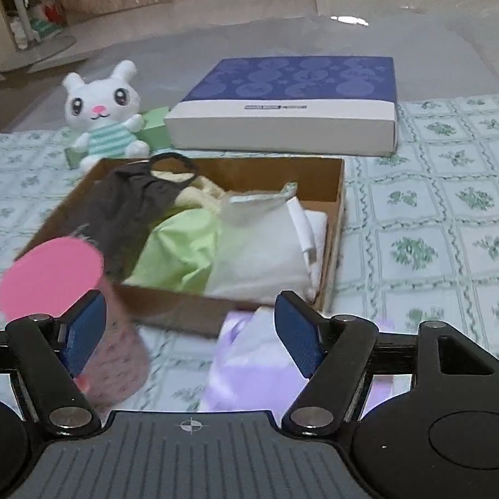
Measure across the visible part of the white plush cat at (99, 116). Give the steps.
True size ≈ 11.6 cm
Endpoints: (69, 124), (138, 108)
Size in pixels = sqrt((138 - 69)^2 + (124 - 108)^2) = 71 px
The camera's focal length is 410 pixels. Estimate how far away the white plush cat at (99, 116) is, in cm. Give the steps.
Distance = focal length * true size / size in pixels = 410 * 11.6 / 71 = 67.0 cm
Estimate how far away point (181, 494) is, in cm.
4.5
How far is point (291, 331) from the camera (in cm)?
12.2
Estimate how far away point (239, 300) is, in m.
0.323
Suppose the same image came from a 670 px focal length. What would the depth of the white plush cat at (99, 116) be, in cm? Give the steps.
Distance = focal length * true size / size in pixels = 670 * 11.6 / 71 = 109.5 cm
